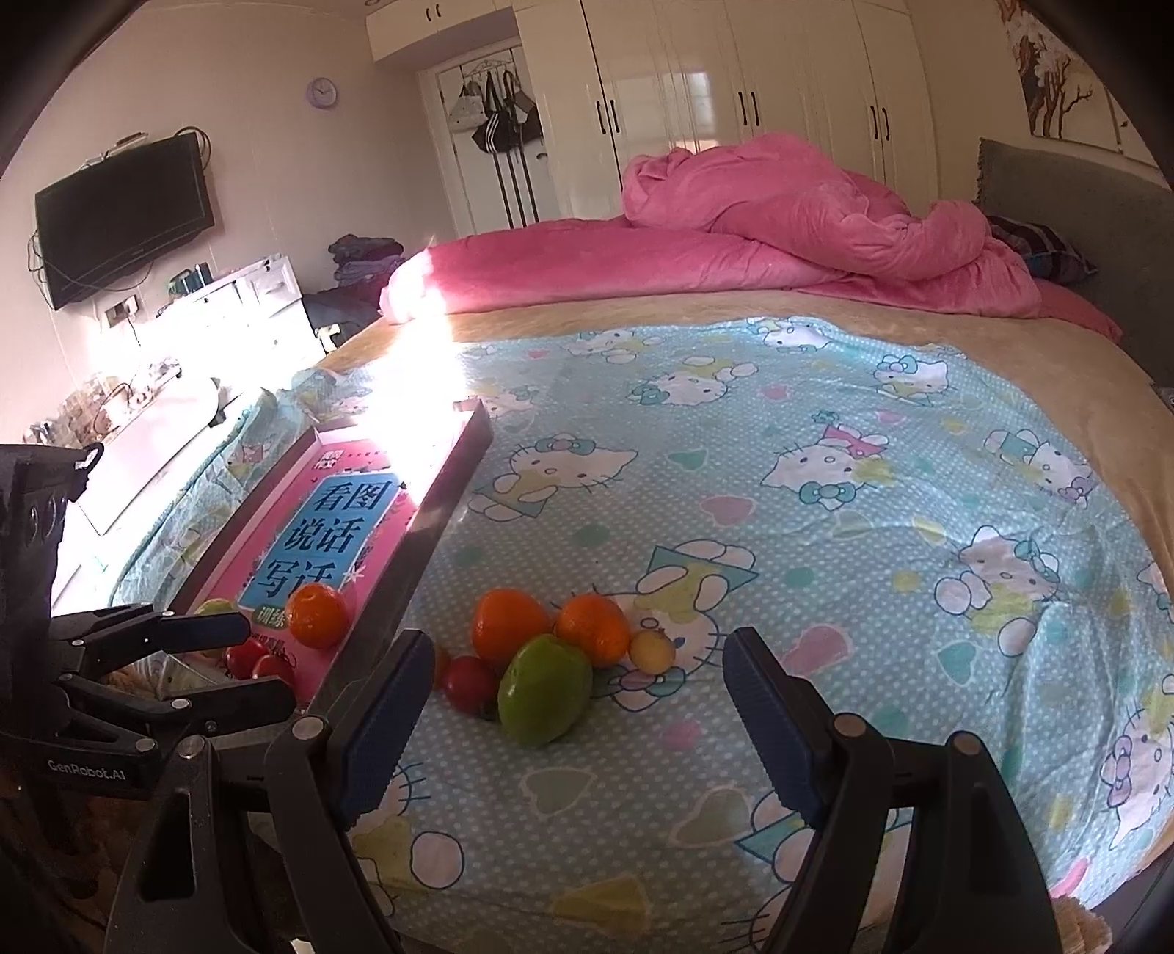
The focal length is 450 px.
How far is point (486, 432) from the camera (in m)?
0.40
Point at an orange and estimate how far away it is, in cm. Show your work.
Pixel: (507, 617)
Edge pixels: (473, 647), (534, 598)
Size in pixels = √((534 - 473)² + (647 - 598)²) = 78 px
Physical size ≈ 4.0 cm
Distance from the camera = focal length × physical size / size in pixels = 450 × 4.0 / 78 = 23.1 cm
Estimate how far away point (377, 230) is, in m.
2.10
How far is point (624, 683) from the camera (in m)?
0.21
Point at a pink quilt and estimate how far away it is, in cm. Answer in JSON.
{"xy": [764, 213], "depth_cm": 59.1}
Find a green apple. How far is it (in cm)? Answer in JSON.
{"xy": [544, 690], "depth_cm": 18.0}
